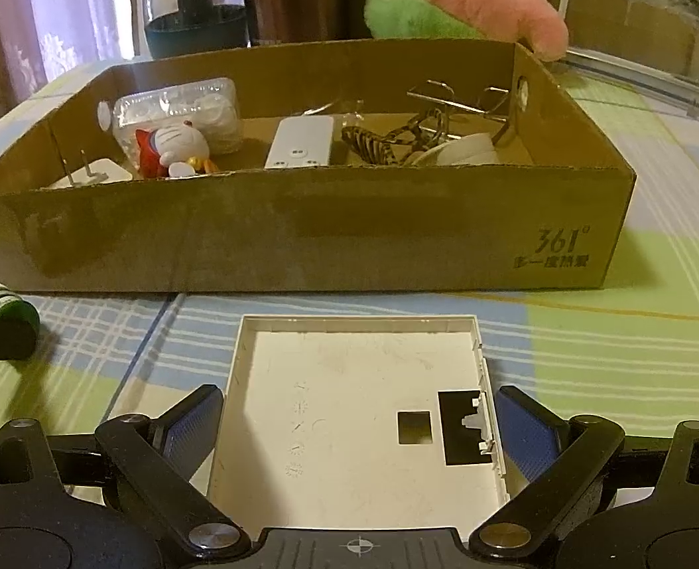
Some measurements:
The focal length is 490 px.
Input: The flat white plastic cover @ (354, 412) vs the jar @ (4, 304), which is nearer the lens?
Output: The flat white plastic cover.
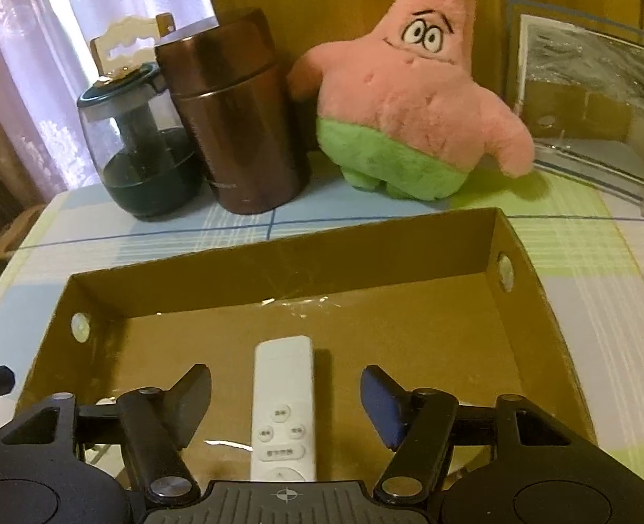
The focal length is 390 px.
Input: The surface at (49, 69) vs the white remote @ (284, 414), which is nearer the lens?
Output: The white remote @ (284, 414).
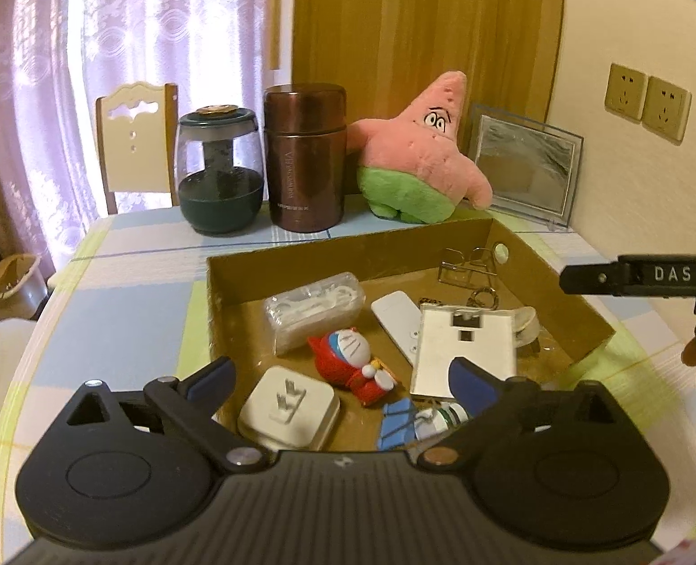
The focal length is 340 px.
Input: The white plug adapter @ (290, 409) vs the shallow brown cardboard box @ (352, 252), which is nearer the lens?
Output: The white plug adapter.
